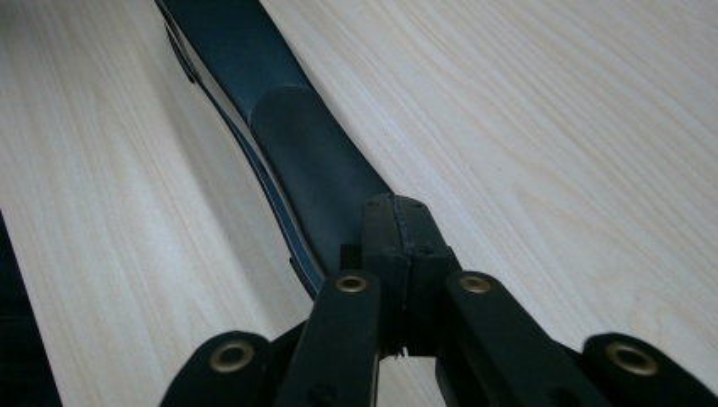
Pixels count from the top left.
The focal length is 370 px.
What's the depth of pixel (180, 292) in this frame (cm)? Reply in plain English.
The camera sees pixel (180, 292) at a depth of 18.1 cm.
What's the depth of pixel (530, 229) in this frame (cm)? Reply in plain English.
The camera sees pixel (530, 229) at a depth of 19.6 cm.
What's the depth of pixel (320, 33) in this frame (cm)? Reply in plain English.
The camera sees pixel (320, 33) at a depth of 24.3 cm.
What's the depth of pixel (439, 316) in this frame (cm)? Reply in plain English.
The camera sees pixel (439, 316) at a depth of 8.1 cm.
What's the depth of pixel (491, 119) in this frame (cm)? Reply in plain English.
The camera sees pixel (491, 119) at a depth of 22.0 cm.
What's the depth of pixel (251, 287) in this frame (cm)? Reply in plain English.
The camera sees pixel (251, 287) at a depth of 18.2 cm.
